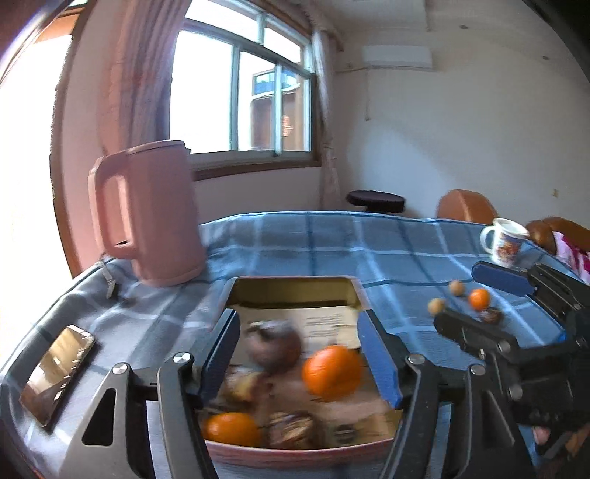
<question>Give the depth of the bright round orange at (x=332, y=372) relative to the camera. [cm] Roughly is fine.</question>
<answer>Roughly 15 centimeters.</answer>
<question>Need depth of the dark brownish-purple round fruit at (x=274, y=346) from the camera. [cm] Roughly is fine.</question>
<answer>About 17 centimeters.</answer>
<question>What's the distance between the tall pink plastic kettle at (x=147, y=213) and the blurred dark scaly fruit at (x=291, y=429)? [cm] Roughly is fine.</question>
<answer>Approximately 33 centimeters.</answer>
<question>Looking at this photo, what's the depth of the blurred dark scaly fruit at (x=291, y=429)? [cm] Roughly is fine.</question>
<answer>That's 12 centimeters.</answer>
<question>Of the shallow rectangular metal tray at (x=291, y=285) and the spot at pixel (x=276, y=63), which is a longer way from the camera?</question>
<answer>The spot at pixel (x=276, y=63) sits farther back.</answer>
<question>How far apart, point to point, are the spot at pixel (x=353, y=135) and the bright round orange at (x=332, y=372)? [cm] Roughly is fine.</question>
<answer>Estimated: 275 centimeters.</answer>
